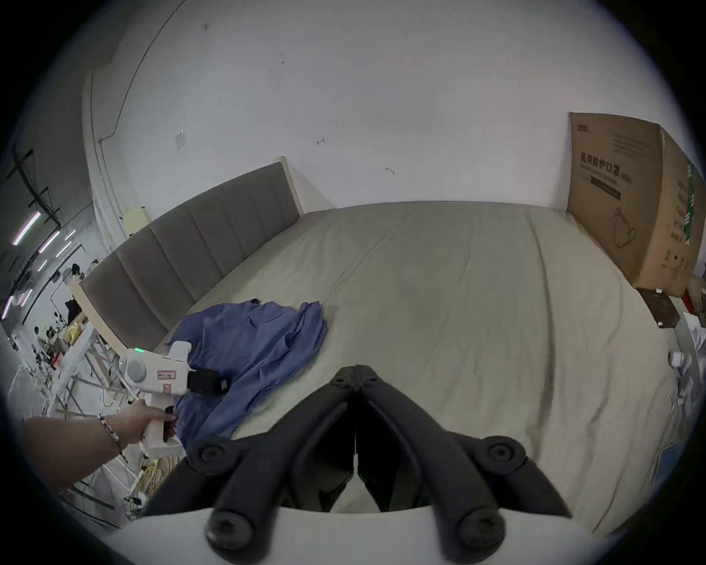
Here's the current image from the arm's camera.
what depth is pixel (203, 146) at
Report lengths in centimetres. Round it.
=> 119 centimetres
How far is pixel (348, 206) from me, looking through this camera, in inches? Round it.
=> 45 inches
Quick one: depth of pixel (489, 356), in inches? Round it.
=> 11 inches
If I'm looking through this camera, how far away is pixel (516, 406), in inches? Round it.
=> 8 inches
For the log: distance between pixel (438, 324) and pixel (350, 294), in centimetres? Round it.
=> 22 centimetres
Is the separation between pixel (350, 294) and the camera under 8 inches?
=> no
